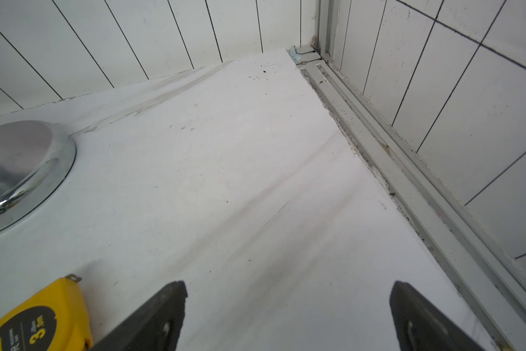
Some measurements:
State the lateral offset of the yellow plastic tape measure with respect to the gripper tips. Use a full sentence.
Answer: The lateral move that lines the hand up with the yellow plastic tape measure is 15.7 cm left.
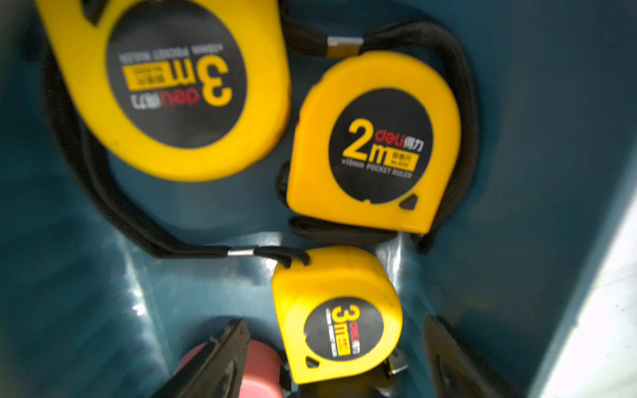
State the lateral offset of the smaller yellow tape measure located at x=339, y=311 with respect to the gripper tips. Use a full sentence.
Answer: The lateral move that lines the hand up with the smaller yellow tape measure located at x=339, y=311 is 0.5 cm right.
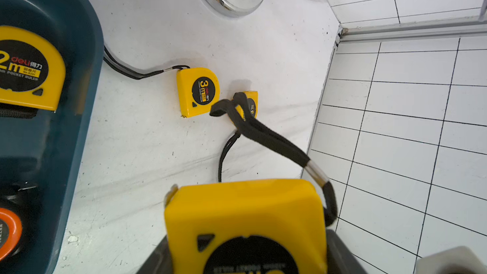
State the lateral offset of the smaller yellow tape measure located at x=9, y=67 with respect to the gripper tips. Use a full sentence.
Answer: The lateral move that lines the hand up with the smaller yellow tape measure located at x=9, y=67 is 17.0 cm left.
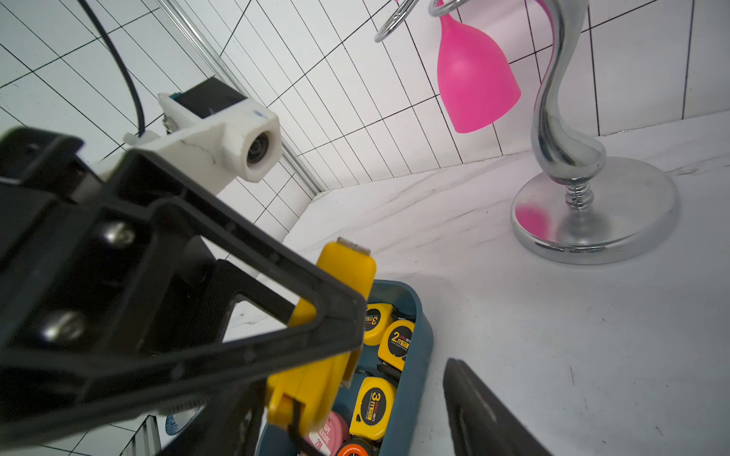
State the lateral offset of the yellow plastic tape measure located at x=378, y=317 with respect to the gripper tips. Use a full sentence.
Answer: The lateral move that lines the hand up with the yellow plastic tape measure located at x=378, y=317 is 3.2 cm right.
